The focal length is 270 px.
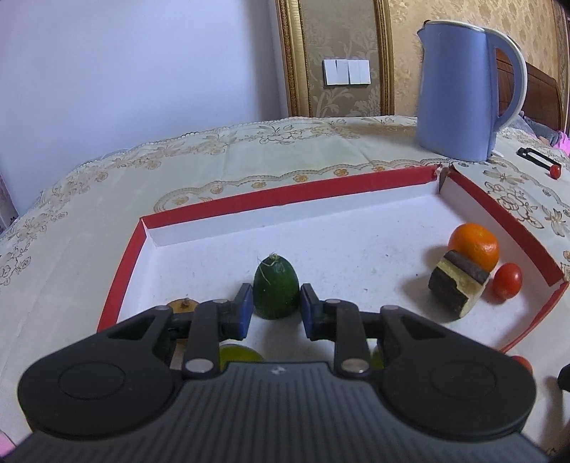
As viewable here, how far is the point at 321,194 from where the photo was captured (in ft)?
0.77

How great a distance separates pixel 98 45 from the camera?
56.6 centimetres

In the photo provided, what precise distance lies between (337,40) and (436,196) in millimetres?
710

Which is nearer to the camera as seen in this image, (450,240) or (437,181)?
(450,240)

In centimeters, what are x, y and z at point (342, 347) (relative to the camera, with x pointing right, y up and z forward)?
(1.9, -3.5, 6.9)

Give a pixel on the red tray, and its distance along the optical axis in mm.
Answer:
[124,264], 173 mm

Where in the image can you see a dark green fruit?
[276,289]

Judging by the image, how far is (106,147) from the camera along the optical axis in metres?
0.76

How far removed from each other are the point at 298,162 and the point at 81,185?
43.1 cm

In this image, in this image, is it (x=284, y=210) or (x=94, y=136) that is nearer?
(x=284, y=210)

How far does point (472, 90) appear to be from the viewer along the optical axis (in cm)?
27.9

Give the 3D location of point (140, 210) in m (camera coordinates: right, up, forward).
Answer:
(-0.172, 0.018, 0.302)

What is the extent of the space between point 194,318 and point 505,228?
245mm

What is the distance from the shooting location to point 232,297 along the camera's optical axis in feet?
0.58

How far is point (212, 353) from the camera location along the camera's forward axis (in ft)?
0.22

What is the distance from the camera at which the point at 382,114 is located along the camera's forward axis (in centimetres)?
85.1

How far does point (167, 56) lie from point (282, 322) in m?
0.86

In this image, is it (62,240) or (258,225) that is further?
(62,240)

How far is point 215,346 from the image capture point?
0.07 meters
